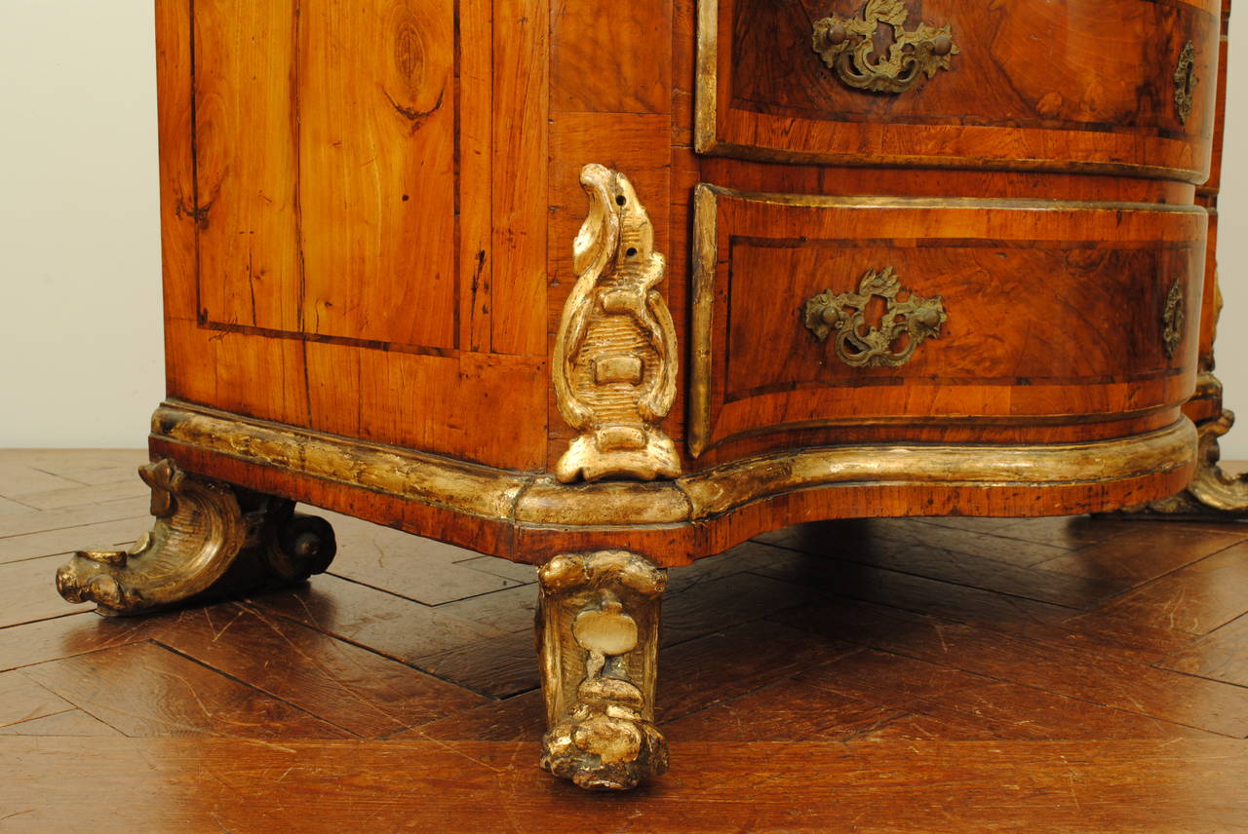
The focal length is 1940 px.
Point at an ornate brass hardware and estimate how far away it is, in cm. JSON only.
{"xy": [889, 329], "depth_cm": 160.4}
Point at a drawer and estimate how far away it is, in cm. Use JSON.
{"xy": [943, 312], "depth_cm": 161.6}
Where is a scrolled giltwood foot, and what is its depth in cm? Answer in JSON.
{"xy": [199, 548], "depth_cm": 182.7}
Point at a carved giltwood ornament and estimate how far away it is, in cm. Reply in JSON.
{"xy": [616, 342], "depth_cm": 144.0}
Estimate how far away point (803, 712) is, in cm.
157.4
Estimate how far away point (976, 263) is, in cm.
162.0
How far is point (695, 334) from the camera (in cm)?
147.0
